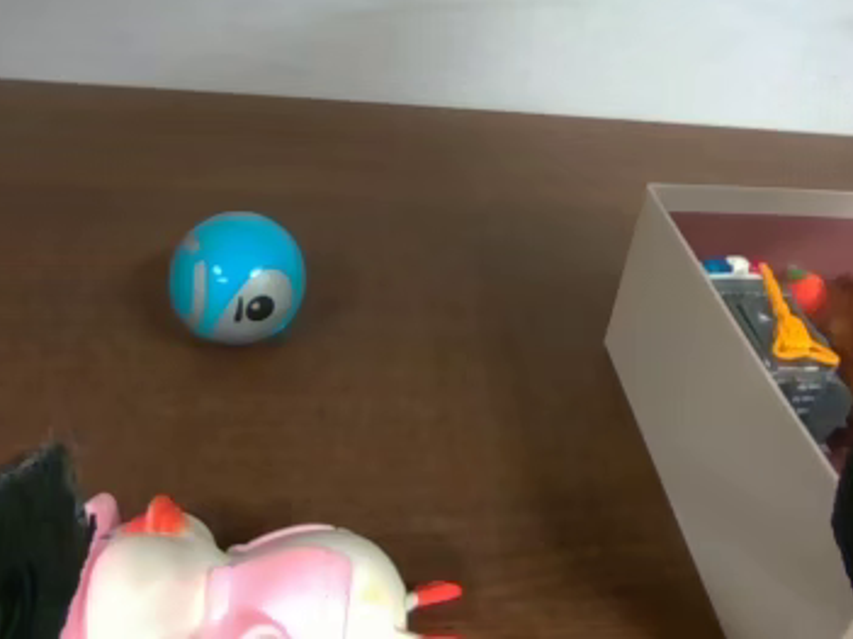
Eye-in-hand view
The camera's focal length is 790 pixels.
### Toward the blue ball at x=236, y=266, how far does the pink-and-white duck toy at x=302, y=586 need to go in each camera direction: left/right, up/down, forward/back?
left: 5.3 cm / up: 7.6 cm / forward: 12.2 cm

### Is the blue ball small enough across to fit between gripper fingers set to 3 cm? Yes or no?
no

